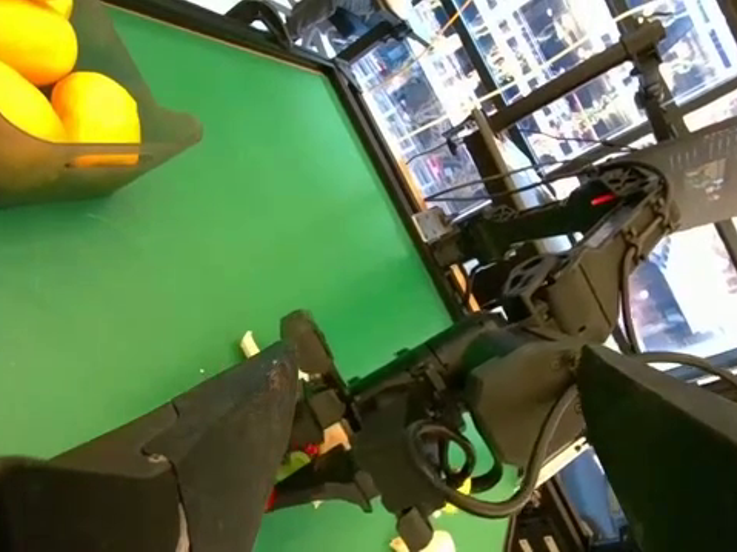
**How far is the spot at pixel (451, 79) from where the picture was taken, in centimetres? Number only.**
328.0

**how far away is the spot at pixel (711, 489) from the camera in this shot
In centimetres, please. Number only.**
6.5

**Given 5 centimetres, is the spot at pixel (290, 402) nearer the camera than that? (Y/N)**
N

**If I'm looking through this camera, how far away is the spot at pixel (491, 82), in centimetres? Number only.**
318.3

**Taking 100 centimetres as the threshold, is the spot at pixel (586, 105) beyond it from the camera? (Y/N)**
Y

